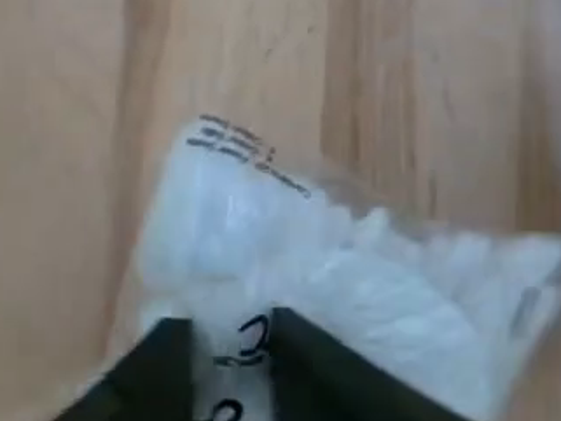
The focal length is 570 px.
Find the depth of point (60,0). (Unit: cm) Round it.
Roughly 12 cm from the viewpoint.
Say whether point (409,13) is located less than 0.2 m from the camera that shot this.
Yes
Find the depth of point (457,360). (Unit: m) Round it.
Estimated at 0.11 m.
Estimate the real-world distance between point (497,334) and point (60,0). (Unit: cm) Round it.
They're about 12 cm apart.
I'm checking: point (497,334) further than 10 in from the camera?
No
